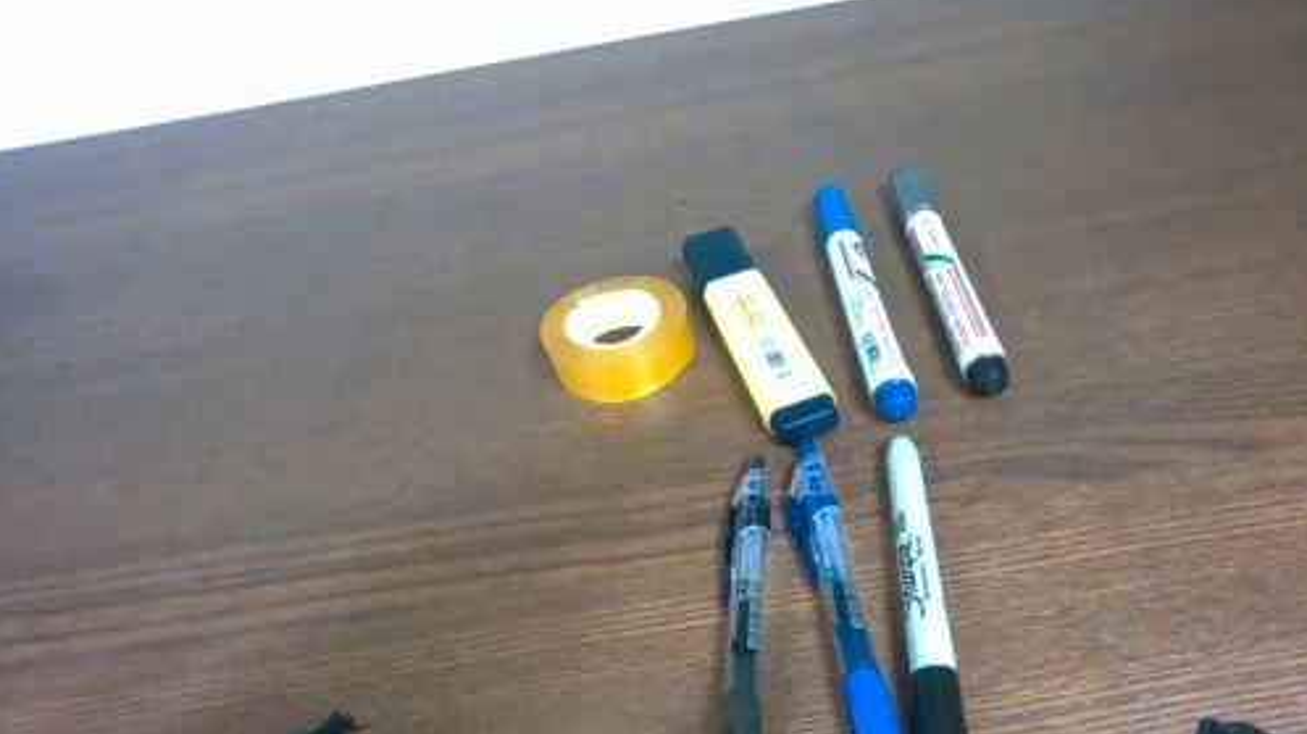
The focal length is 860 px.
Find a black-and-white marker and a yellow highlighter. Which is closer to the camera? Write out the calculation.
Black-and-white marker: pixel (924, 648), depth: about 22.9 cm
Yellow highlighter: pixel (758, 335), depth: about 31.4 cm
Comparison: 22.9 < 31.4
Answer: black-and-white marker
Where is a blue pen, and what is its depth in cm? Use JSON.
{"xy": [853, 677], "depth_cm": 22.7}
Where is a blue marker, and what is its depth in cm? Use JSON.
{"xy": [866, 301], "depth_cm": 32.1}
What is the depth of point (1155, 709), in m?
0.22
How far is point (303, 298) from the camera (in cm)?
39.3
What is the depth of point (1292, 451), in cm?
27.1
